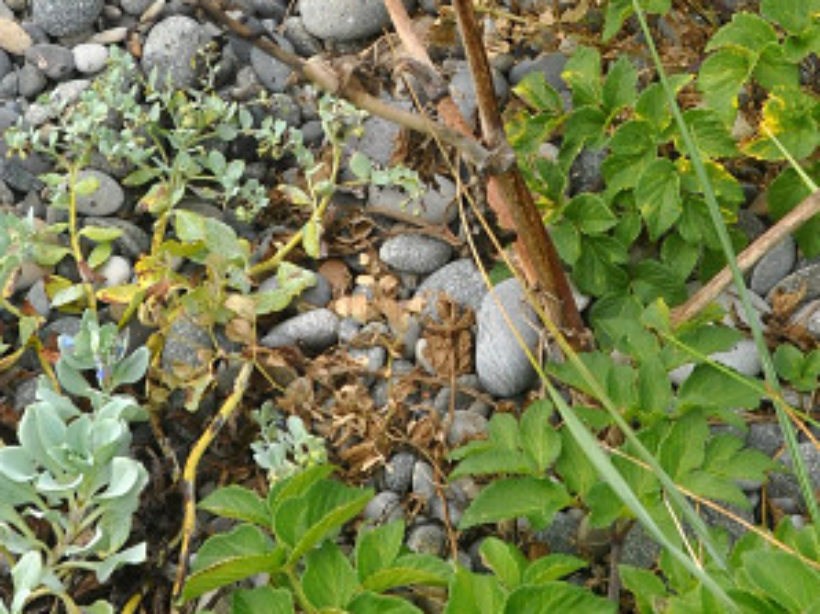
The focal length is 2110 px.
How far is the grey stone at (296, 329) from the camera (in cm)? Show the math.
Edge pixels: (264, 344), (339, 319)
True size: about 8.0 cm
Size in pixels = sqrt((339 - 264)^2 + (344 - 319)^2) = 79 px
Depth = focal length * true size / size in pixels = 2110 * 8.0 / 79 = 213.7 cm
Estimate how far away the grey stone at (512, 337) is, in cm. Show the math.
Edge pixels: (509, 278), (509, 397)
True size: about 11.9 cm
Size in pixels = 397 - 278 = 119 px
Depth = focal length * true size / size in pixels = 2110 * 11.9 / 119 = 211.0 cm
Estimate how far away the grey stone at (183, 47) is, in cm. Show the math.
Edge pixels: (177, 14), (177, 90)
True size: about 8.3 cm
Size in pixels = 90 - 14 = 76 px
Depth = focal length * true size / size in pixels = 2110 * 8.3 / 76 = 230.4 cm
